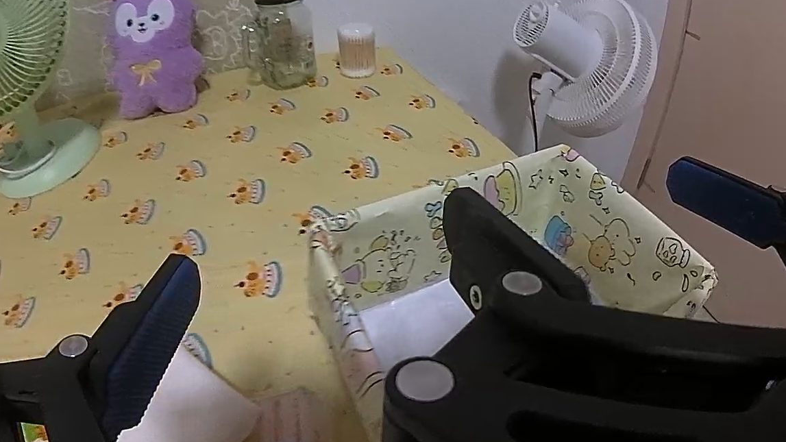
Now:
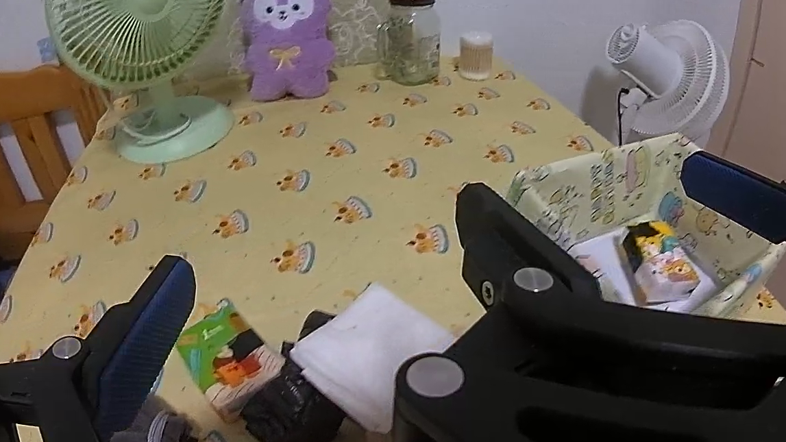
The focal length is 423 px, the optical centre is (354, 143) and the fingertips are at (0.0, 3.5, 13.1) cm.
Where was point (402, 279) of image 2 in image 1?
[224, 329]
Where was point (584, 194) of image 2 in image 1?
[420, 236]
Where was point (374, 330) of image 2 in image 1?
[156, 400]
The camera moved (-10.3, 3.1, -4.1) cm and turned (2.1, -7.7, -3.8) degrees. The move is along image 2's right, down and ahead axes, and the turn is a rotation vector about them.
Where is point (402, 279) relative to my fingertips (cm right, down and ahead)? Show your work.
In image 1: (224, 329)
Lens distortion: too large to triangulate
Depth by eye ~ 32.1 cm
Right of the camera ~ 3.8 cm
Down from the camera ~ 10.8 cm
Offset = (right, down, depth) - fingertips = (3.8, 10.8, 32.1) - (0.0, 3.5, 13.1) = (3.8, 7.3, 19.0) cm
Would closing now pinch that exact spot? no
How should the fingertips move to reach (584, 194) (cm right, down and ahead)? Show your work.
In image 1: (420, 236)
Lens distortion: too large to triangulate
Depth by eye ~ 28.4 cm
Right of the camera ~ 17.4 cm
Down from the camera ~ 3.8 cm
Offset = (right, down, depth) - fingertips = (17.4, 3.8, 28.4) - (0.0, 3.5, 13.1) = (17.4, 0.3, 15.3) cm
Would closing now pinch that exact spot? no
